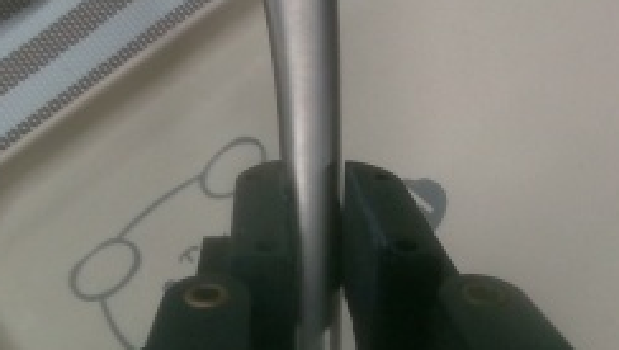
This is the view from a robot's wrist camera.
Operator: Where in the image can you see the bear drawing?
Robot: x=143, y=252
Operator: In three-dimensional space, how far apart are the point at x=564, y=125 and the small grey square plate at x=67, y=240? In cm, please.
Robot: I can't answer that: there isn't a small grey square plate in the photo.
